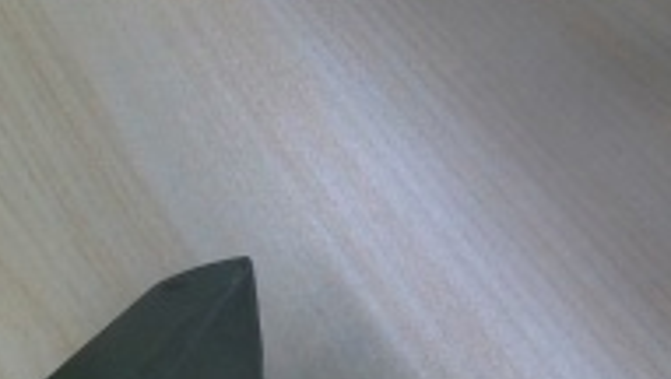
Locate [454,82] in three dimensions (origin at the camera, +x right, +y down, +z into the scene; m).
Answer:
(0.020, -0.018, 0.130)

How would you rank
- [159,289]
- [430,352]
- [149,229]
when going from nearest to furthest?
[159,289], [430,352], [149,229]

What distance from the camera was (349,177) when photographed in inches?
4.85

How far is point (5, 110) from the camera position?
0.144 m

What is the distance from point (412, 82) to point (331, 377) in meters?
0.053

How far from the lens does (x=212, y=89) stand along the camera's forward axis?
0.455 ft

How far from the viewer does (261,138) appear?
5.14 inches

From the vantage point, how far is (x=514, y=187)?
116 millimetres

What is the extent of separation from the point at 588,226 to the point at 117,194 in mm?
74

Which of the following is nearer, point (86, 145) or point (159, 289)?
point (159, 289)

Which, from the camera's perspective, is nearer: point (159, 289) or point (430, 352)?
point (159, 289)

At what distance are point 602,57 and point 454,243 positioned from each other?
0.044 meters

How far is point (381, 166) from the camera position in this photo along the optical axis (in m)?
0.123

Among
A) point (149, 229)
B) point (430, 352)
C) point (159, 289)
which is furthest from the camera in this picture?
point (149, 229)

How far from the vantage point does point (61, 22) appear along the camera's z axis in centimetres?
15.4

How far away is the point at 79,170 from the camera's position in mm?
133

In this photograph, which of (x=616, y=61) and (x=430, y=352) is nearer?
(x=430, y=352)

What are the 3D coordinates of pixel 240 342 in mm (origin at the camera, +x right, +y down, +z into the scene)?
(-10, 16, 84)

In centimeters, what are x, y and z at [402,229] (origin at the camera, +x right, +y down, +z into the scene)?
(1.0, 0.6, 11.6)

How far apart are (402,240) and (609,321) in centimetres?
3.3

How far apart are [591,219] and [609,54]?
1.33 inches

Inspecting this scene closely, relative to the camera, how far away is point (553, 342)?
0.101 m
